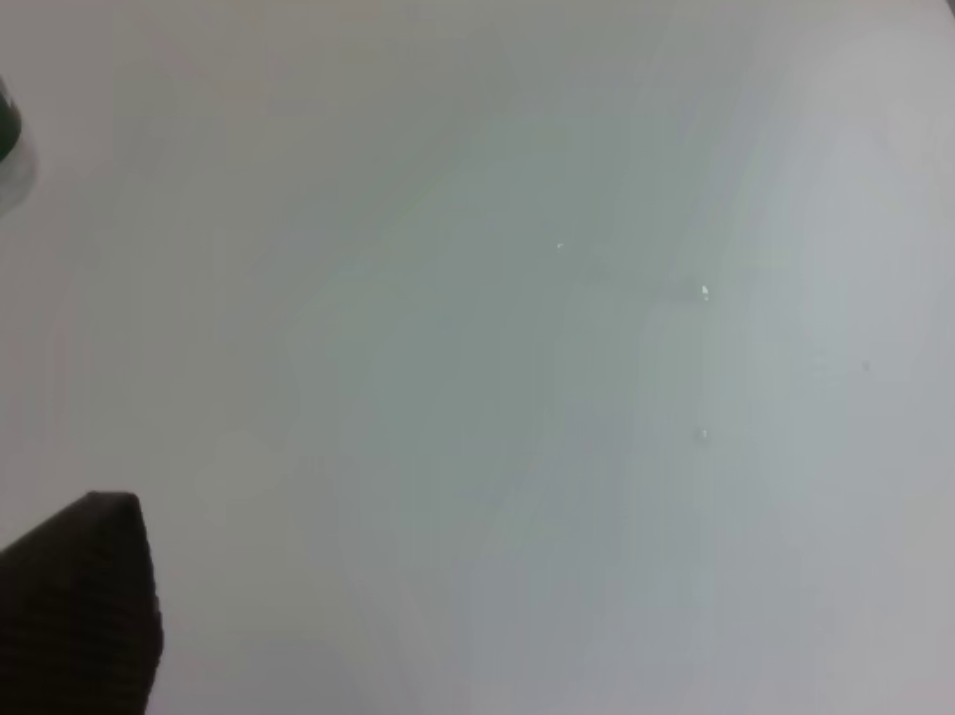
Counting only the direction the gripper points, the green label is ahead of the jaw tips by 34.4 cm.
Measured against the claw, the green label lies left.
